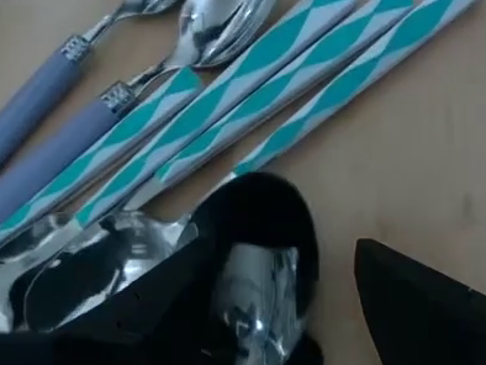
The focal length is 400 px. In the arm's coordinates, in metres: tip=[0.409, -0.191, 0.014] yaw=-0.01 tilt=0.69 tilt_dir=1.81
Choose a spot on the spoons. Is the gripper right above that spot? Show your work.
Spoons: pixel (164, 126)
Going straight down, the gripper lands at: (290, 261)
Gap right in the image ≈ -0.041 m
Gap up in the image ≈ 0.047 m
Image right, in the arm's axes = (cos(yaw), sin(yaw)) = (cos(-0.01), sin(-0.01)) = (1.000, -0.010)
Image up, in the arm's axes = (-sin(yaw), cos(yaw)) = (0.010, 1.000)
Move = gap right · image right + gap up · image up = -0.041 · (1.000, -0.010) + 0.047 · (0.010, 1.000) = (-0.041, 0.047) m
New position = tip + move = (0.409, -0.191) + (-0.041, 0.047) = (0.368, -0.144) m
Distance to move = √((-0.041)² + 0.047²) = 0.062 m
Lined up (within 0.02 m)? 0.062 ≥ 0.02, so no
